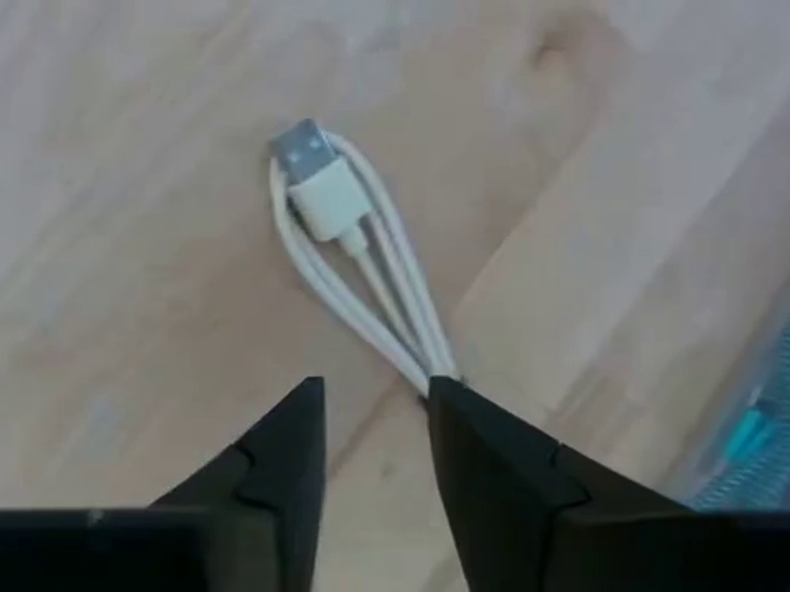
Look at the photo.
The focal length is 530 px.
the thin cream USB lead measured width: 2.9 centimetres
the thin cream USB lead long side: 8.1 centimetres
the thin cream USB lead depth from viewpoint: 13.2 centimetres
